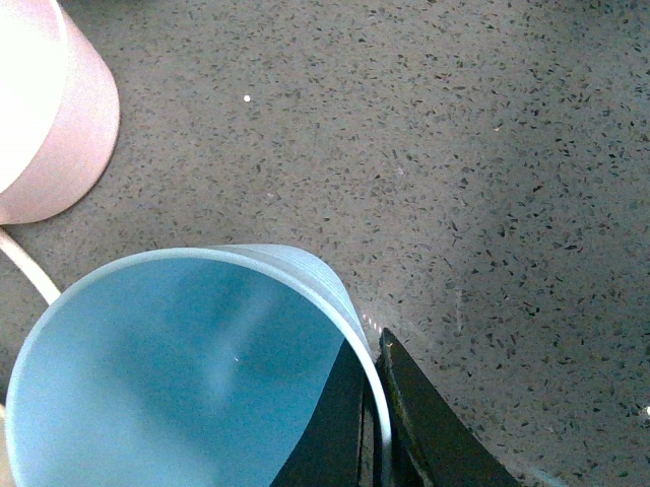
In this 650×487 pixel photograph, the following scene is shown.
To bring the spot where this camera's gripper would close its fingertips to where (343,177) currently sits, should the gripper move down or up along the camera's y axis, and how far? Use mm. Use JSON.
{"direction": "up", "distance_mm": 52}

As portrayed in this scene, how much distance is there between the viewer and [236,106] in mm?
190

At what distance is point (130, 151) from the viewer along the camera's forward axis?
20.1cm

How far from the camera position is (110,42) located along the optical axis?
0.213 metres

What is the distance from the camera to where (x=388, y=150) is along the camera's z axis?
0.563 feet

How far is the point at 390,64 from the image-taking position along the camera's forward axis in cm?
17.6

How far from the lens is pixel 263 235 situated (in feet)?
0.588

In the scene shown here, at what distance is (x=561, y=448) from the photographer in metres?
0.142

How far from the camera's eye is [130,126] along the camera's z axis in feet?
0.665

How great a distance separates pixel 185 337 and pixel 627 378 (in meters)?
0.153

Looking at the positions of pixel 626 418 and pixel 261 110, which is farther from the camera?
pixel 261 110

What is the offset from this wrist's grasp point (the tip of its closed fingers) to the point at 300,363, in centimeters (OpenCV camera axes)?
(-1.8, 2.3, 5.4)

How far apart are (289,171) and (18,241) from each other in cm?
14.9

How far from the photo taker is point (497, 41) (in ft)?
0.550

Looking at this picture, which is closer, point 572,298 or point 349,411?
point 349,411

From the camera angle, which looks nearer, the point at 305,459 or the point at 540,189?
the point at 305,459

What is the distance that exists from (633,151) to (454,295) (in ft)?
0.280

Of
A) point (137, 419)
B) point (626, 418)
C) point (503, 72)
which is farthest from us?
point (503, 72)

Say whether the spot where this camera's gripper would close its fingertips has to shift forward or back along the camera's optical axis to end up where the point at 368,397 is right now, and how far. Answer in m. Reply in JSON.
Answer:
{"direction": "back", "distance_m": 0.025}

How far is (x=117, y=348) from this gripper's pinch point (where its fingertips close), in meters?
0.063

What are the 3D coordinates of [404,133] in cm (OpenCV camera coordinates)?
(3.4, -4.9, 17.1)

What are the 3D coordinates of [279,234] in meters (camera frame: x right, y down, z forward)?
(-0.020, -0.006, 0.178)

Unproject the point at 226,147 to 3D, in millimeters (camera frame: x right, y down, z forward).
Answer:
(-46, -47, 189)

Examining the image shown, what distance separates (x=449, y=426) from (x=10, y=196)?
0.181 m

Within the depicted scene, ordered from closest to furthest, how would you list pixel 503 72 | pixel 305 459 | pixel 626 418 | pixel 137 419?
pixel 305 459, pixel 137 419, pixel 626 418, pixel 503 72

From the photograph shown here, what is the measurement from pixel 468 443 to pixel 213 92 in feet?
0.607
